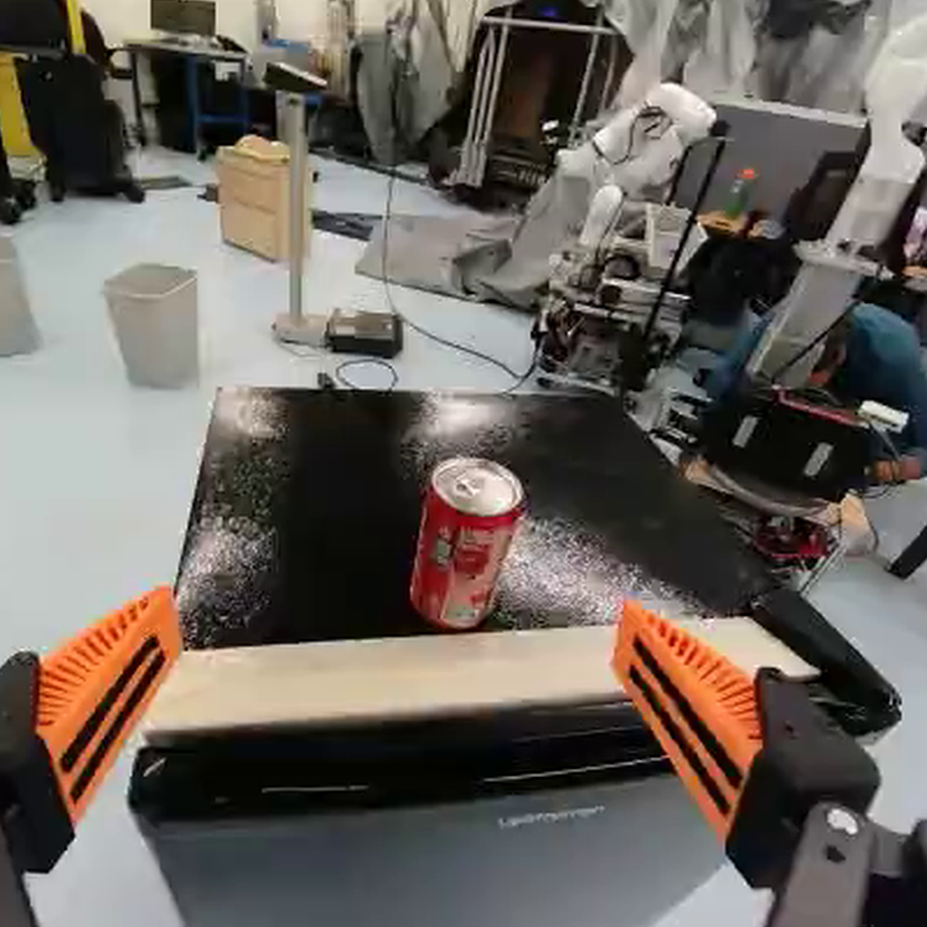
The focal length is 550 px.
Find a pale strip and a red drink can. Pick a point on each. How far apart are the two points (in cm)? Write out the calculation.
Pale strip: at (385, 687), depth ≈ 33.7 cm
Red drink can: at (466, 541), depth ≈ 32.5 cm
Offset in the image plane ≈ 10.3 cm
Depth offset = 33.7 - 32.5 = 1.2 cm
Distance = sqrt(offset in the image plane^2 + depth offset^2) = sqrt(10.3^2 + 1.2^2) = 10.4 cm
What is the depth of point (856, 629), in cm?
150.7
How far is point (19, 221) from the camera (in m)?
3.466
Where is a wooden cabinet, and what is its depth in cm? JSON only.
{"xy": [258, 205], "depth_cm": 328.3}
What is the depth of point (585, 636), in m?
0.377
